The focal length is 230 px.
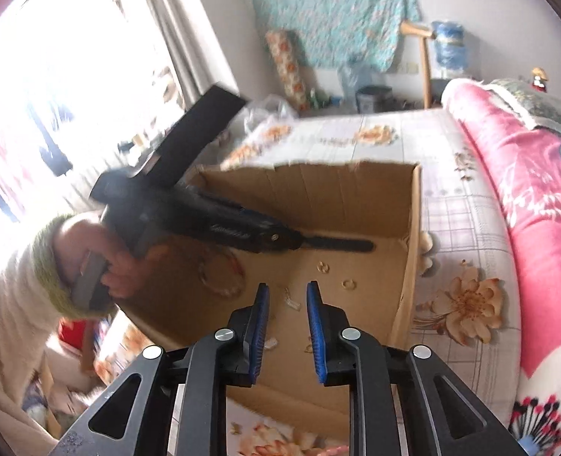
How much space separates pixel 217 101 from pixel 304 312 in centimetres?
22.2

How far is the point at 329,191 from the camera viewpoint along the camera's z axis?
0.259 meters

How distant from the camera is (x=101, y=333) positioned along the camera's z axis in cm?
32.6

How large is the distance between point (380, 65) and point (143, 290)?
2018 mm

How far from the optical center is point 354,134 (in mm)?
484

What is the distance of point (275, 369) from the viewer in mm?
213

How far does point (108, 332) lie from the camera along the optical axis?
31.7 cm

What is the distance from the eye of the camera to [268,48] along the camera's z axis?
1613 millimetres

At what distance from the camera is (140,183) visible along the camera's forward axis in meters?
0.125

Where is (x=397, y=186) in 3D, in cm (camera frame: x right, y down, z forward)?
(11.7, -4.3, 21.1)

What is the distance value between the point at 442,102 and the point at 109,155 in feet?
8.933

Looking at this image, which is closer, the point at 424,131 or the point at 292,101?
the point at 424,131

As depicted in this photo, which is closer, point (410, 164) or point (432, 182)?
point (410, 164)

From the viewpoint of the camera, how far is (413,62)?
4.052ft

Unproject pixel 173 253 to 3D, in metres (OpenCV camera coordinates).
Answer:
(-0.150, 0.034, 0.299)

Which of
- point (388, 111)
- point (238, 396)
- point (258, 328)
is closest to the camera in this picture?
point (258, 328)

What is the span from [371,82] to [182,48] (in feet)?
4.936

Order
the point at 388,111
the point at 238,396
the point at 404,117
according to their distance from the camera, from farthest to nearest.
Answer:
the point at 388,111 → the point at 404,117 → the point at 238,396

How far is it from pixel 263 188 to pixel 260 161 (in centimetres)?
24.4

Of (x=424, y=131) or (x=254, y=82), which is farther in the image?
(x=254, y=82)

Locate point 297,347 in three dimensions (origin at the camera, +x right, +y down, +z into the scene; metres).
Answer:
(0.017, 0.126, 0.222)

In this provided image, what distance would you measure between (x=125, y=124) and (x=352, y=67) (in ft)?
7.559

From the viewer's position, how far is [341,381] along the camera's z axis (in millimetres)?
63
